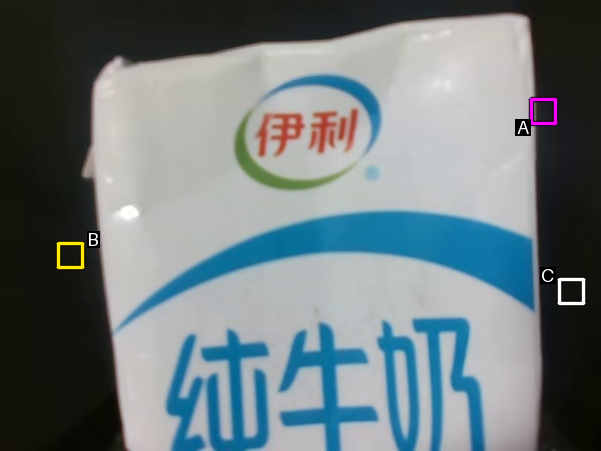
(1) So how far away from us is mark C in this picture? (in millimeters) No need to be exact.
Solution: It's 202 mm away.
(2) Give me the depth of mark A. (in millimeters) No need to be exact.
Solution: Estimated at 199 mm.
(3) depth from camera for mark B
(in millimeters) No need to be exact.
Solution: The depth is 197 mm.
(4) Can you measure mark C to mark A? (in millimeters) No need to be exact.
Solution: 64 mm or so.
